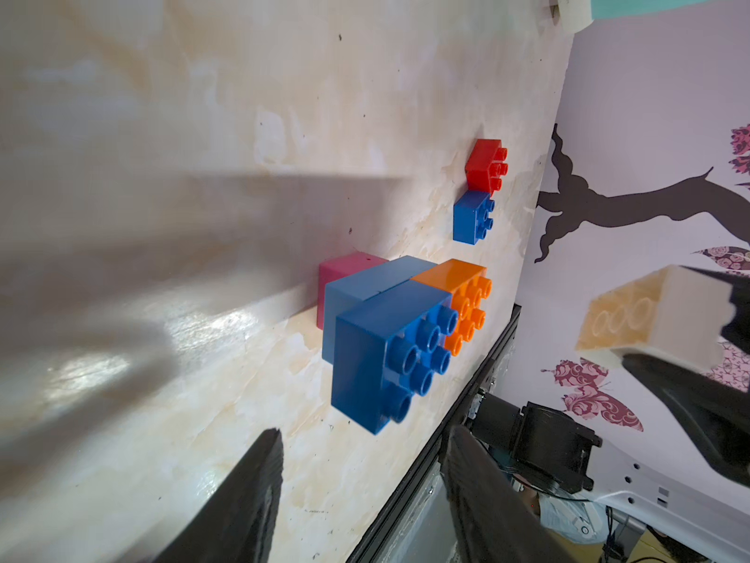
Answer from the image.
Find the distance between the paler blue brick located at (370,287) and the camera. 120 millimetres
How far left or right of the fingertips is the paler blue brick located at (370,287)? right: 4 millimetres
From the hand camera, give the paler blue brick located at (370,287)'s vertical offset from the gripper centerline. up: 28 millimetres
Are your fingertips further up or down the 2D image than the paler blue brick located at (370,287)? down
